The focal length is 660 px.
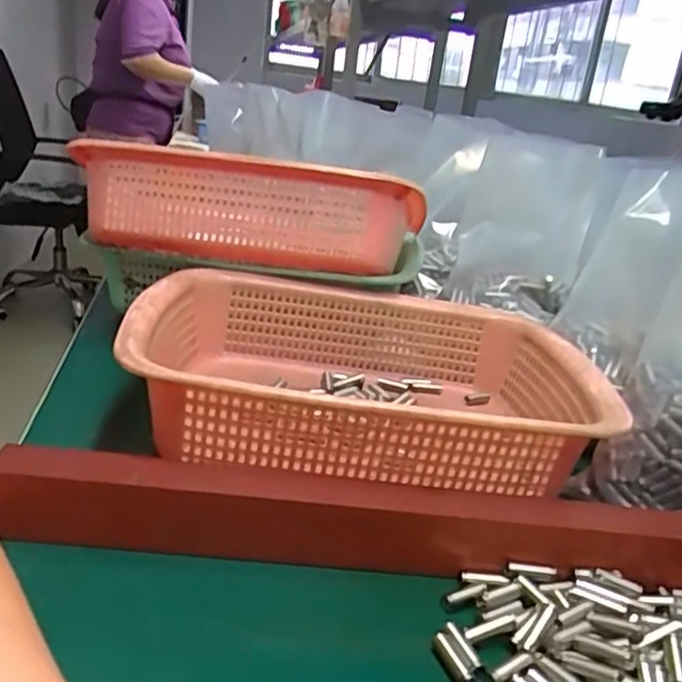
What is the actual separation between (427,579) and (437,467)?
0.060 meters

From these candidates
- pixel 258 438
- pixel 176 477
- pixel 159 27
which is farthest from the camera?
pixel 159 27

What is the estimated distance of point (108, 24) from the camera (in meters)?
2.011

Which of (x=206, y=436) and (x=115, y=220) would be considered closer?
(x=206, y=436)

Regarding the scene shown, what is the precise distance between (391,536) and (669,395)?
183 millimetres

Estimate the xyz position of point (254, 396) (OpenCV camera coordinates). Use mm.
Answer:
(-44, 28, 334)

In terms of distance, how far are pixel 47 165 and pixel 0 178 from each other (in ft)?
1.421

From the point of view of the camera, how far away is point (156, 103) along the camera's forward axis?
2.285 metres

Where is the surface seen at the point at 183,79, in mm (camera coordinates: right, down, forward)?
(-503, -836, 2109)

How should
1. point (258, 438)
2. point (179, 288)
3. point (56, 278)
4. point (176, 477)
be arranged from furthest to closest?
point (56, 278), point (179, 288), point (258, 438), point (176, 477)

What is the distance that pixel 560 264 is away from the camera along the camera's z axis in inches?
21.24

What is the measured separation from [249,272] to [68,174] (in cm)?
245.8

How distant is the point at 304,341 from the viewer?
1.772ft

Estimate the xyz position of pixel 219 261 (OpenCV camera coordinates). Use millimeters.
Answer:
(-97, -63, 527)

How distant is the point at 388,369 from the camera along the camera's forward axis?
553 mm

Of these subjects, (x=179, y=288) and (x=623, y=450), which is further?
(x=179, y=288)

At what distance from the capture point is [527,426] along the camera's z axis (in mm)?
344

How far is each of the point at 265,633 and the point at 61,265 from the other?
8.665 feet

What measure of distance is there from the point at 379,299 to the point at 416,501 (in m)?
0.239

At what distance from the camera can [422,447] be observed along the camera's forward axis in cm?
35.8

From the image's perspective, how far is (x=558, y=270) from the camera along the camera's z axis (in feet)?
1.782

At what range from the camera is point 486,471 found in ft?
1.207

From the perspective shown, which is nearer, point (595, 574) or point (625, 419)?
point (595, 574)
